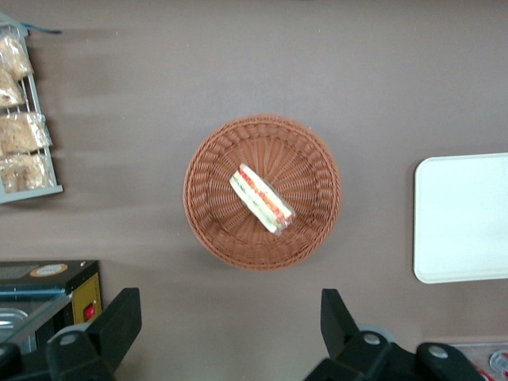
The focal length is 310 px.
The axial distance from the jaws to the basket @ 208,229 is 42.8 cm.
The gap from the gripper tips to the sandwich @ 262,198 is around 36.8 cm.
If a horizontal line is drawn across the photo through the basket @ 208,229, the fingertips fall below it.
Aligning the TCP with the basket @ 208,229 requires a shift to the left.
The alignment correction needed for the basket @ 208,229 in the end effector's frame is 7.8 cm left and 8.8 cm down.
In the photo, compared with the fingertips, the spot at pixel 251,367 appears lower.
